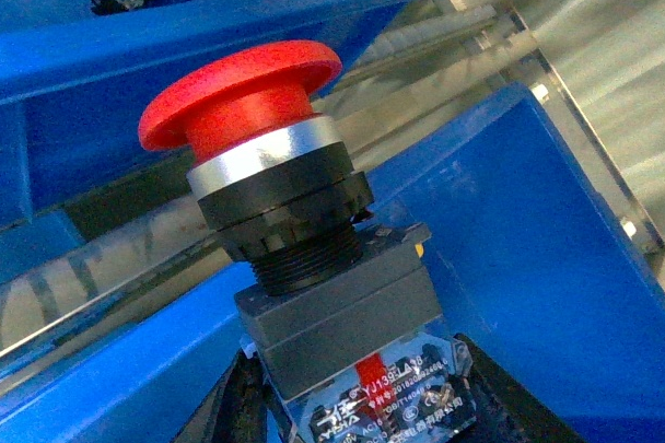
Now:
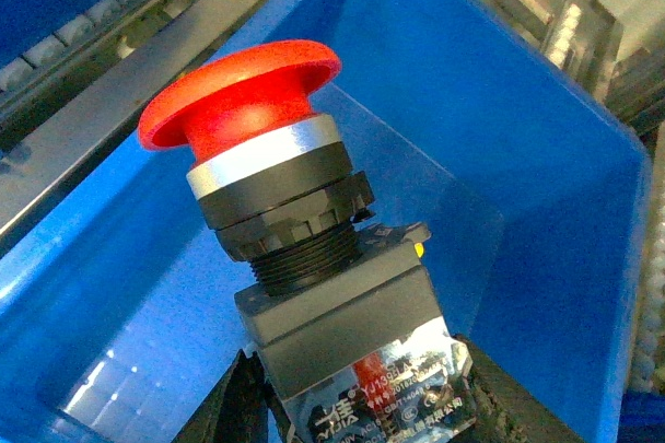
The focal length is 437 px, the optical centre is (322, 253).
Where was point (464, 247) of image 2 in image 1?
hidden
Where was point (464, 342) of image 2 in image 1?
on the gripper
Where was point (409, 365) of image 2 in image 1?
moved
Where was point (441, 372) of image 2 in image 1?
moved
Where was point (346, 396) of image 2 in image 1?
moved
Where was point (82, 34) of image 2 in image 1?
hidden
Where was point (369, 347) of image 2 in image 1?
moved
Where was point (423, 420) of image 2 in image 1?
moved
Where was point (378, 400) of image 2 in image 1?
moved
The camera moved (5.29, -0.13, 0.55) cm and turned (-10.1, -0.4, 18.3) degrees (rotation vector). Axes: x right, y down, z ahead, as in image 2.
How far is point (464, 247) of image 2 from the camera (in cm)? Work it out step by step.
In image 1: hidden, so can't triangulate
Depth by eye ~ 50.1 cm
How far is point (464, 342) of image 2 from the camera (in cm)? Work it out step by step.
In image 1: it moves with the camera, so can't triangulate
Depth by eye ~ 8.8 cm
